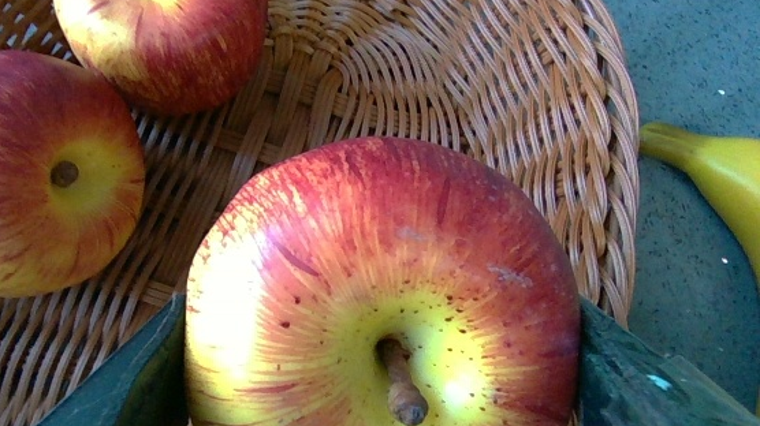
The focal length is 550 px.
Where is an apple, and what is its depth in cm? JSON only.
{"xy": [384, 309], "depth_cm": 8.2}
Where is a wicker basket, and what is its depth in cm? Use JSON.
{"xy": [436, 18], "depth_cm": 23.5}
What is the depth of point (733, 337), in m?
0.229
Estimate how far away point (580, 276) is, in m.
0.155
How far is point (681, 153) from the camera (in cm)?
24.0
